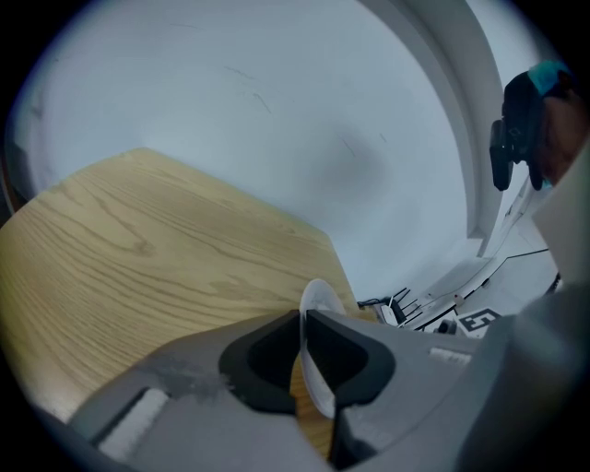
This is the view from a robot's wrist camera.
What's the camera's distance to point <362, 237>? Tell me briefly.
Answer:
Relative to the camera, point <362, 237> sits at a depth of 487 millimeters.
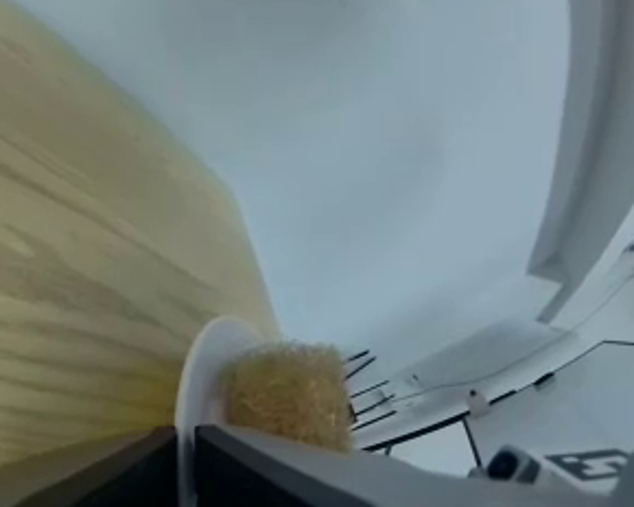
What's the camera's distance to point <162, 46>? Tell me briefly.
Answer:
Relative to the camera, point <162, 46> sits at a depth of 261 millimeters.
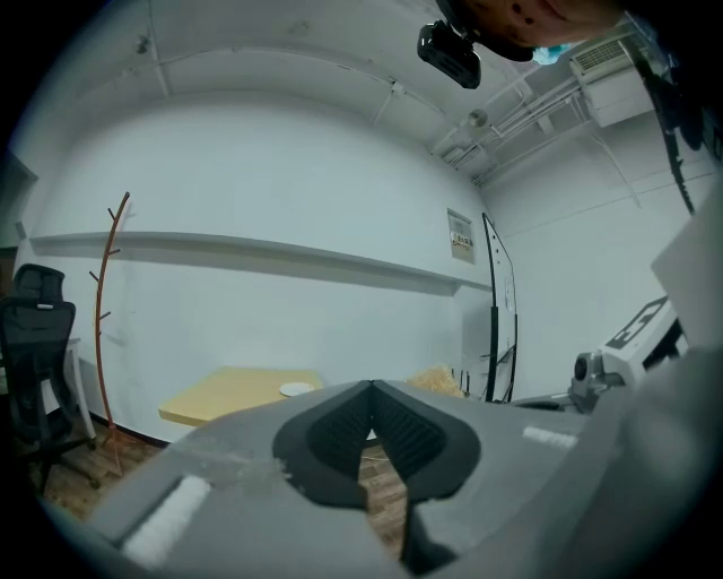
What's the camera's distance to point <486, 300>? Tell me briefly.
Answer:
Relative to the camera, point <486, 300> sits at a depth of 1743 millimeters.
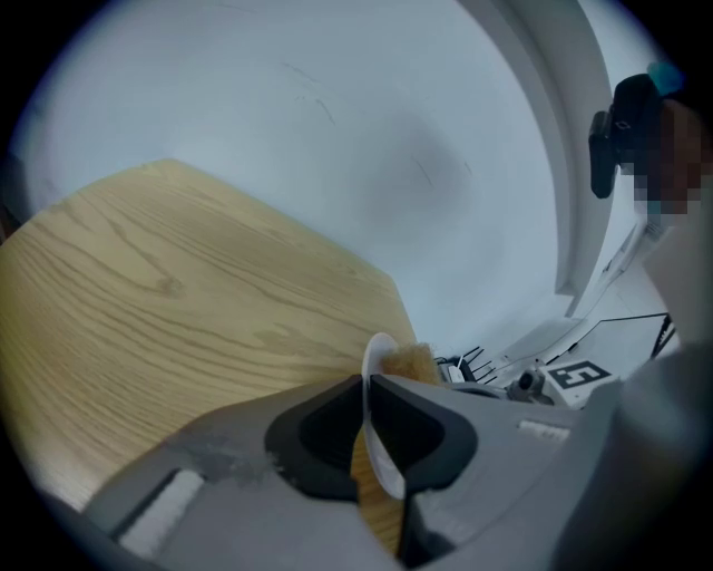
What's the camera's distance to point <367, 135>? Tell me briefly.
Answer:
Relative to the camera, point <367, 135> sits at a depth of 231 millimeters.
